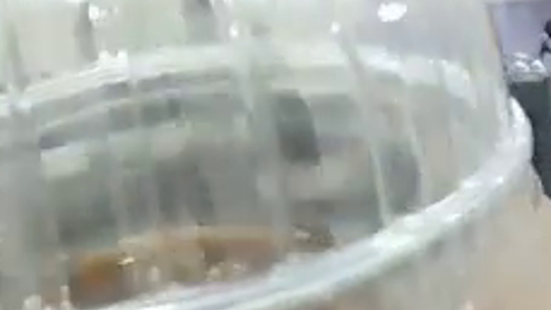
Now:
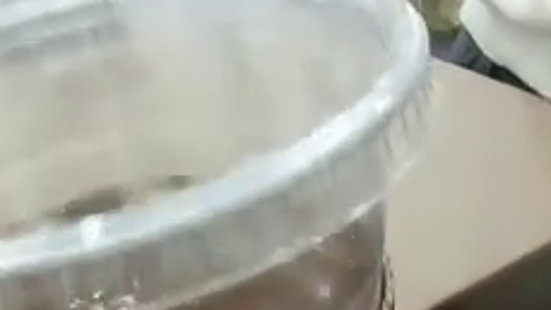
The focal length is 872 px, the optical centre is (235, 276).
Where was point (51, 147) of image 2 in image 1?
moved
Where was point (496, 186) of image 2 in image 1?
out of view
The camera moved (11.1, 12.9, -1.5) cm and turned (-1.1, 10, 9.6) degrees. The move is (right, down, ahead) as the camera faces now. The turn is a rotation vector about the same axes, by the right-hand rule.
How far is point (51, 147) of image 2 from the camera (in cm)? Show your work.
Same point in image 1: it moved, so can't triangulate
Estimated depth ≈ 8.2 cm
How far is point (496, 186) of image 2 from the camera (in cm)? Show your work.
Same point in image 1: out of view, so can't triangulate
Estimated depth ≈ 36.6 cm
